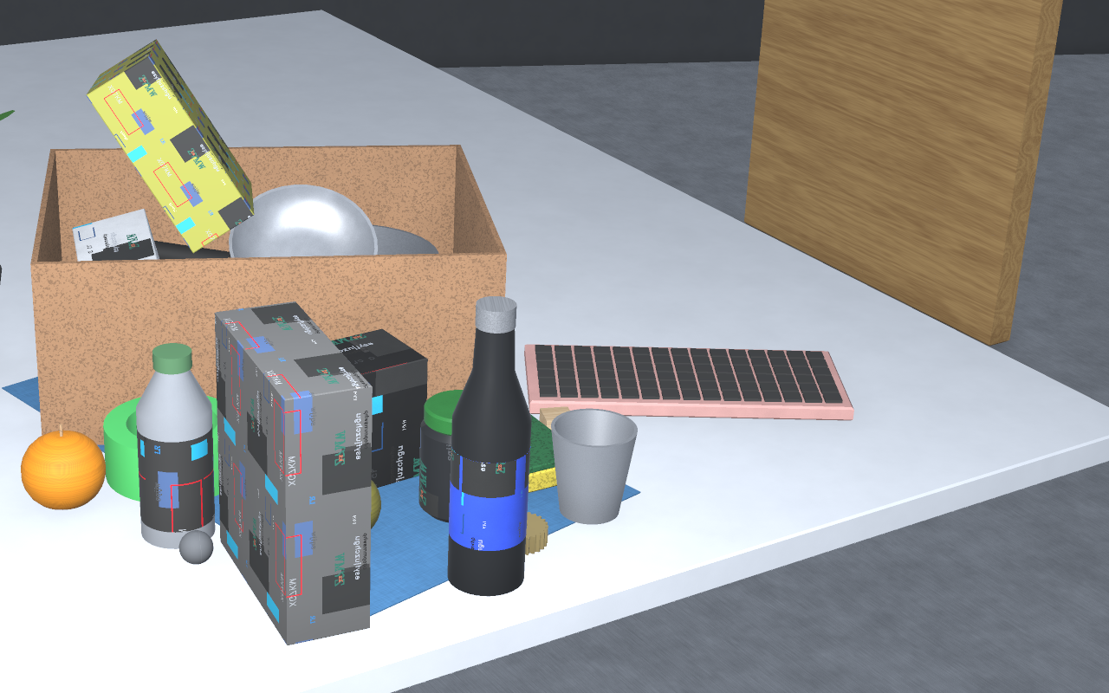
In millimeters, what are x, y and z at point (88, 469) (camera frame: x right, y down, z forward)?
(-374, 98, 1562)

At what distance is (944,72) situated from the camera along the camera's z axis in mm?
3586

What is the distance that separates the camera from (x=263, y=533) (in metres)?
1.430

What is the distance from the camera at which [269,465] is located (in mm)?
1393

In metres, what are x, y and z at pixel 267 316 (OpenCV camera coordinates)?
(-0.216, -0.022, 1.464)

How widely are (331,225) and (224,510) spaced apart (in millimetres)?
382

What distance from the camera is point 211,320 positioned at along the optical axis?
166.2cm

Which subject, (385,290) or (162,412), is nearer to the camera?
(162,412)

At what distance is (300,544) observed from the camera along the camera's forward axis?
138.8 centimetres

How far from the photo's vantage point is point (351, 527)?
1.401 metres

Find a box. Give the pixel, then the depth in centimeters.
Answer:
(173,145), 167.8 centimeters

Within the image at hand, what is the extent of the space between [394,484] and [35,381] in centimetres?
38.4

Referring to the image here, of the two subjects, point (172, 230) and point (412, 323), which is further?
point (172, 230)

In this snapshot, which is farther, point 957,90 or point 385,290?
point 957,90

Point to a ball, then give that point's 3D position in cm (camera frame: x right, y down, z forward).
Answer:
[196, 547], at (-27.7, 15.5, 150.3)

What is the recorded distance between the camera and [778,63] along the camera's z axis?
3.976 m

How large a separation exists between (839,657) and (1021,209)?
1208mm

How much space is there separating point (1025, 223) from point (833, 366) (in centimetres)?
178.5

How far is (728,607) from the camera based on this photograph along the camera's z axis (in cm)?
273.9
